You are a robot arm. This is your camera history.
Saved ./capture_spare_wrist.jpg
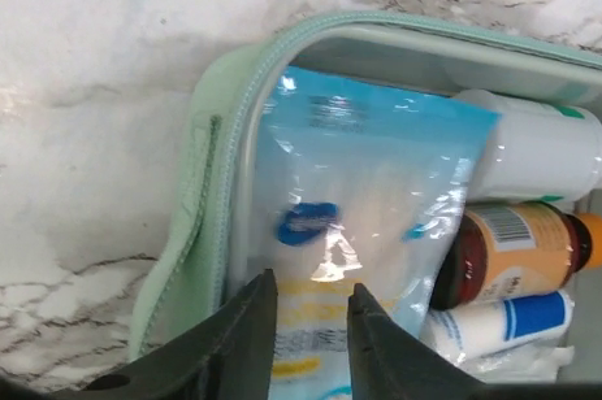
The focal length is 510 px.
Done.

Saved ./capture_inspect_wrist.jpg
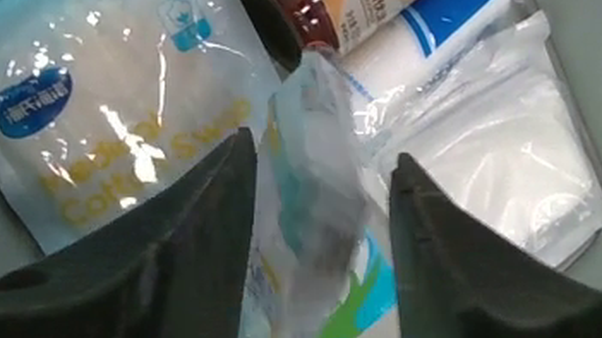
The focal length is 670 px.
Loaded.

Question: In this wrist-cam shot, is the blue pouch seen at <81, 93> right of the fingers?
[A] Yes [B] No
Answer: B

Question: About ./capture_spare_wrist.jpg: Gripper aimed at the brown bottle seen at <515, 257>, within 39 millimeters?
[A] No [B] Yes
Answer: A

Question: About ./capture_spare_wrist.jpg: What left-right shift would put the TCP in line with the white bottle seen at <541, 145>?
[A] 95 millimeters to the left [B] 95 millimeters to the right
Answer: B

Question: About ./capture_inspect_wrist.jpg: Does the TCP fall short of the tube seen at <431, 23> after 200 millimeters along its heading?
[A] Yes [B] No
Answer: B

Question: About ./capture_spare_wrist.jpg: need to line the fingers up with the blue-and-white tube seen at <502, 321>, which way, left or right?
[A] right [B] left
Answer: A

